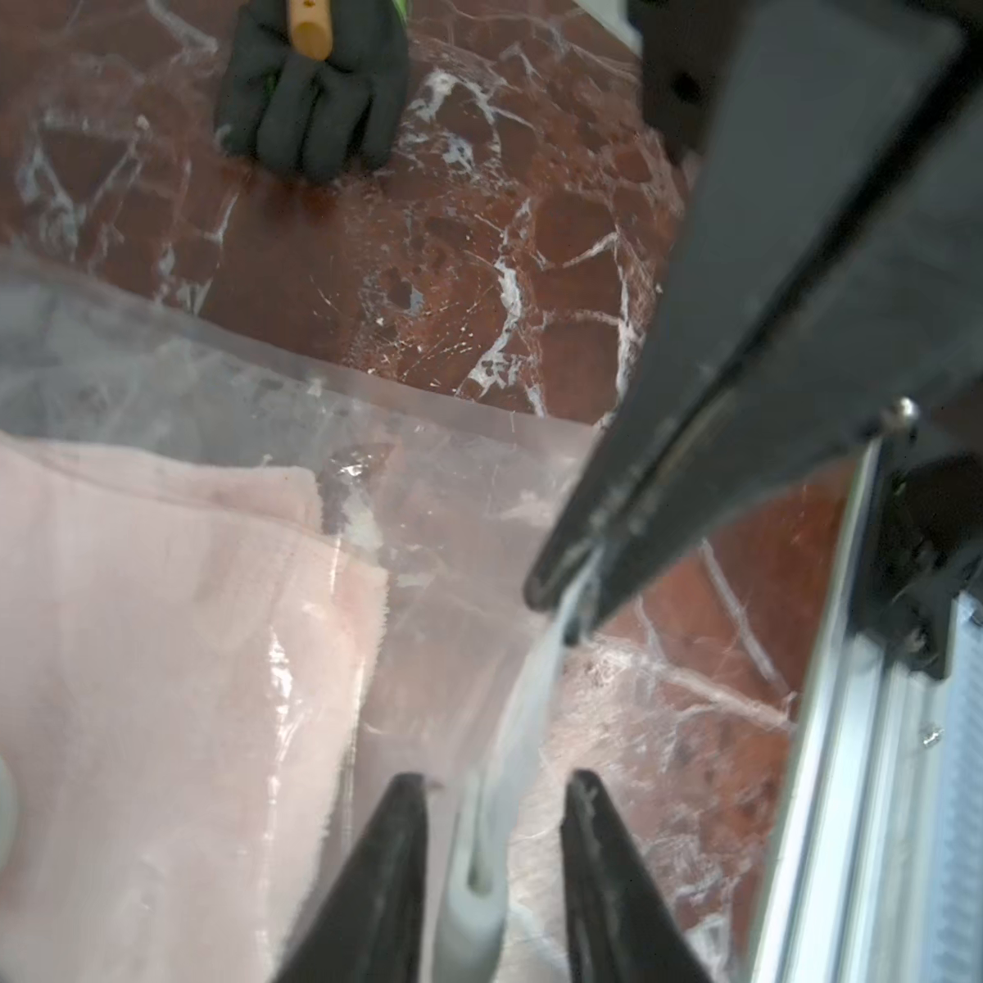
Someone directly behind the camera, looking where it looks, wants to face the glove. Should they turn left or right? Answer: Left.
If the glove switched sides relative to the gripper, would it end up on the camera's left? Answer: No.
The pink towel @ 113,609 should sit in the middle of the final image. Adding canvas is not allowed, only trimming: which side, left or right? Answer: Right.
